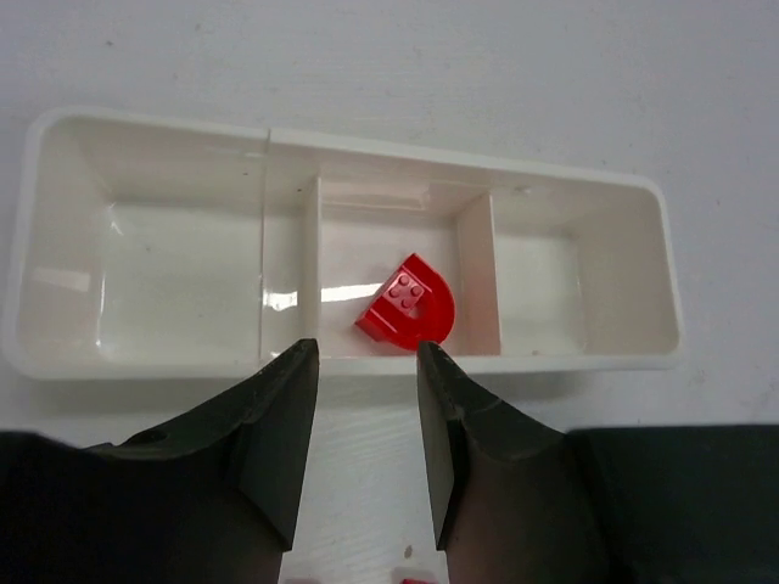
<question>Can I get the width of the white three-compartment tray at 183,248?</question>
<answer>10 centimetres</answer>
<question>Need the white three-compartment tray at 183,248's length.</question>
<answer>28 centimetres</answer>
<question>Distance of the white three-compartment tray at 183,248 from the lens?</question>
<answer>23 centimetres</answer>
